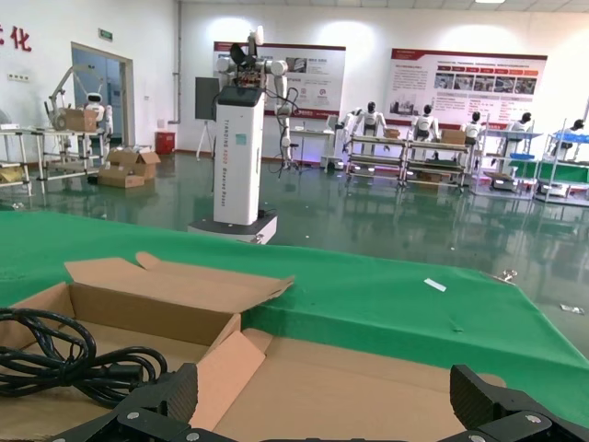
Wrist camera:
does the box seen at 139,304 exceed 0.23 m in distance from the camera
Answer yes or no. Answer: Yes
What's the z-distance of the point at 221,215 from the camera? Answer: It's 2.65 m away.
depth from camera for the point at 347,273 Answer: Close to 0.70 m.
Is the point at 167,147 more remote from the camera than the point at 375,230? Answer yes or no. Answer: Yes
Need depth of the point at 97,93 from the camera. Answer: It's about 5.32 m away.
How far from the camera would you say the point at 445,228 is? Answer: It's about 3.78 m away.
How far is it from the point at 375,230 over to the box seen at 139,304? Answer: The distance is about 3.30 m.
